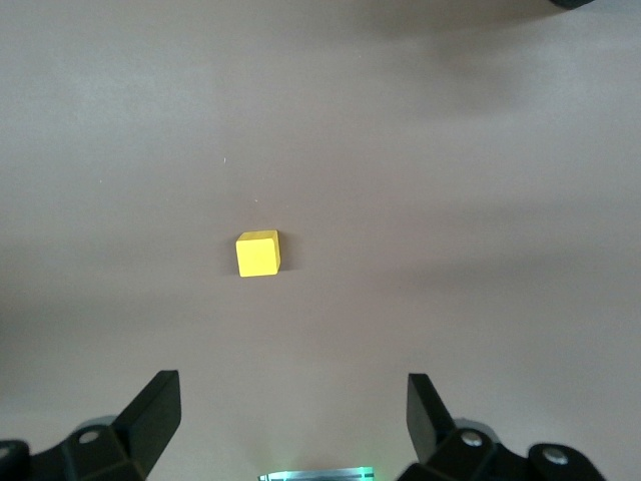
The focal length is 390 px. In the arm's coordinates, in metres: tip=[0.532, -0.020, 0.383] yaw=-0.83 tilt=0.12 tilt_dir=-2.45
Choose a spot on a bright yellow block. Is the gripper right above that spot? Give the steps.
Bright yellow block: pixel (256, 248)
Where the gripper would land: (313, 219)
Offset right in the picture ≈ -0.072 m
Offset up in the picture ≈ -0.026 m
Picture right, in the arm's axes = (cos(yaw), sin(yaw)) = (cos(-0.83), sin(-0.83)) = (0.675, -0.738)
Picture up, in the arm's axes = (-sin(yaw), cos(yaw)) = (0.738, 0.675)
Move = offset right · picture right + offset up · picture up = -0.072 · (0.675, -0.738) + (-0.026) · (0.738, 0.675) = (-0.068, 0.036) m
New position = tip + move = (0.532, -0.020) + (-0.068, 0.036) = (0.464, 0.016) m
Length of the move = √((-0.068)² + 0.036²) = 0.077 m
Lined up (within 0.02 m)? 0.077 ≥ 0.02, so no
